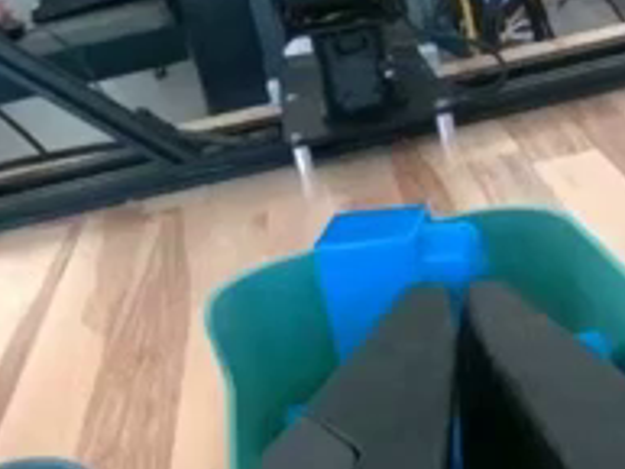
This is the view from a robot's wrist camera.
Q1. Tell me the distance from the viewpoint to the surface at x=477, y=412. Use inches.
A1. 3.4 in

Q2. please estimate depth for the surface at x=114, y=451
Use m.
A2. 0.478 m

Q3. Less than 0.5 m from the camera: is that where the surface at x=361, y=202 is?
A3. Nope

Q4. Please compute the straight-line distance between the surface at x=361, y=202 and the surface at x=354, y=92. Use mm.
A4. 119 mm

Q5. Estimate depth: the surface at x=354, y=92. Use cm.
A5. 77.1 cm

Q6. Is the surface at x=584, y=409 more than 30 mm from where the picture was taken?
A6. Yep

